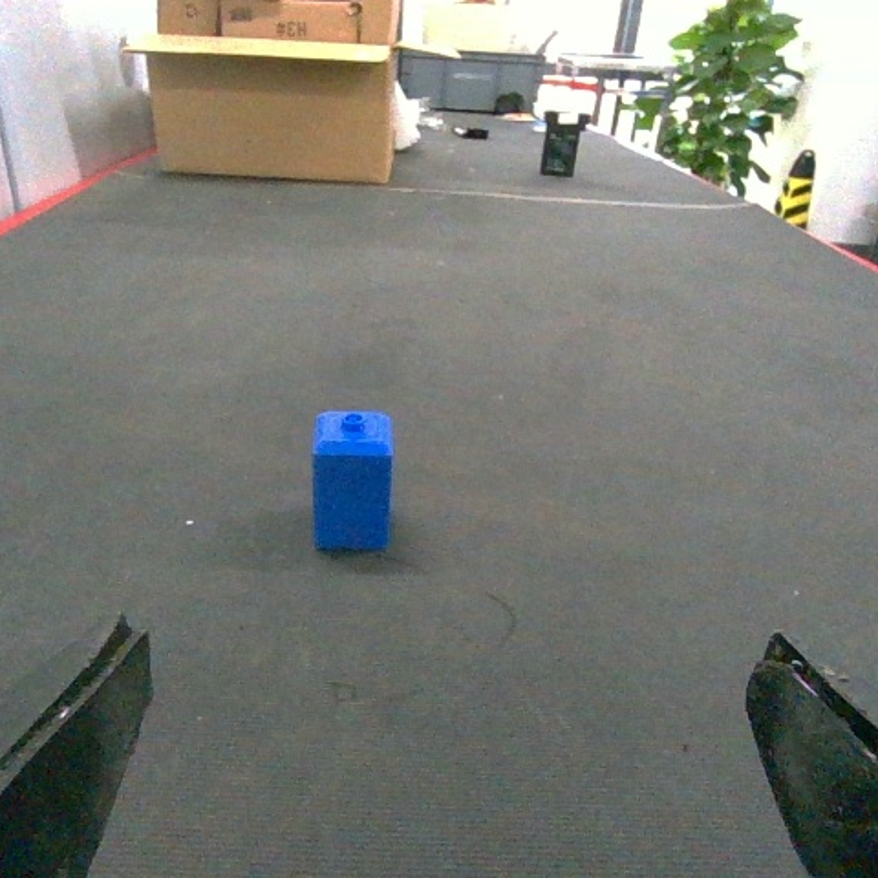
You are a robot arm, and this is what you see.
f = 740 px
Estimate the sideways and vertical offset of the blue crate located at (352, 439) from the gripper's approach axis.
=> It's 0.031 metres left and 0.137 metres down in the gripper's frame.
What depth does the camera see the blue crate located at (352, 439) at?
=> Its depth is about 0.422 metres.
